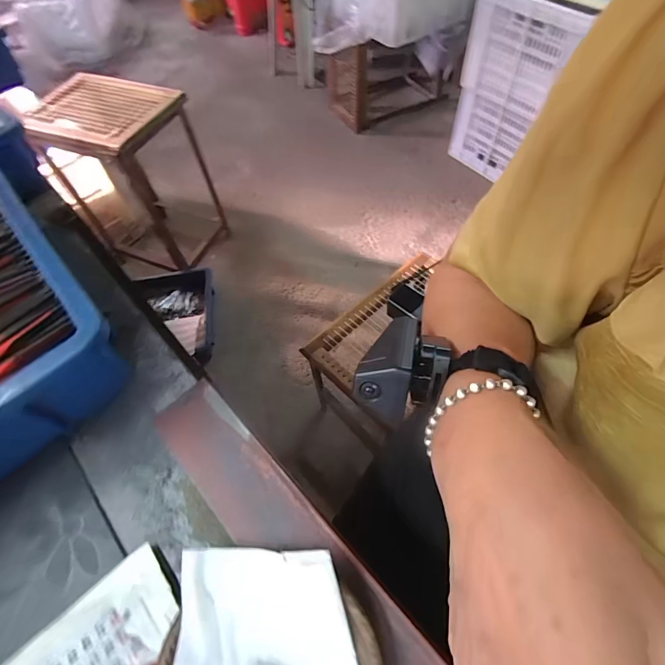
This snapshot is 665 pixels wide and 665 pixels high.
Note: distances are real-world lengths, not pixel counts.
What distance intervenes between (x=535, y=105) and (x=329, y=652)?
1281mm

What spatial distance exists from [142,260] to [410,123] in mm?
1173

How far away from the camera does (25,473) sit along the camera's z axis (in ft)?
0.896

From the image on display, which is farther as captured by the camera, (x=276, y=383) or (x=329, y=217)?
(x=329, y=217)

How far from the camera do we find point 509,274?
236mm

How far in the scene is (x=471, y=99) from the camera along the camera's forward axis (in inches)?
49.16

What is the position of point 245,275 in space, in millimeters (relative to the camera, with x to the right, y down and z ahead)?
(-267, -175, 1183)

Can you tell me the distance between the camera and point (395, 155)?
1.563 metres

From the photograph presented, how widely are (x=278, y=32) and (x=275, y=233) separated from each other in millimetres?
1495

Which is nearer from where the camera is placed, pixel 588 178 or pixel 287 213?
pixel 588 178

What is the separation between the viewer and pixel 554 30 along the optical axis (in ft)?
3.087

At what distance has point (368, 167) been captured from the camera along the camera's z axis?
1.560 m

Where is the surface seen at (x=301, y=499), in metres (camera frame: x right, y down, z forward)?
(-0.020, 0.108, 0.250)

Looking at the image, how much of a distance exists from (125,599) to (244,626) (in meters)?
0.077

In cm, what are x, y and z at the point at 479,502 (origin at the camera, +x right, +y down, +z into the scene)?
(5.5, 6.4, 14.4)

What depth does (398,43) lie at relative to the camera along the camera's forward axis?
1.326 metres

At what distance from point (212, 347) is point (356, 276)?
0.469 meters

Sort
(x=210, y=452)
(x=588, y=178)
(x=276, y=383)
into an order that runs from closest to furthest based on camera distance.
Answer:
1. (x=588, y=178)
2. (x=210, y=452)
3. (x=276, y=383)

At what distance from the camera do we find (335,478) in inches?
34.12

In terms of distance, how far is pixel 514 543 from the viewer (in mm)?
129

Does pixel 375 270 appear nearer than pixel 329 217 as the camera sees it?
Yes

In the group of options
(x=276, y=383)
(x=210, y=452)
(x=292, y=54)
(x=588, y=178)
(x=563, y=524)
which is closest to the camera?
(x=563, y=524)

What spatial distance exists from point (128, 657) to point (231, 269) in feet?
3.487
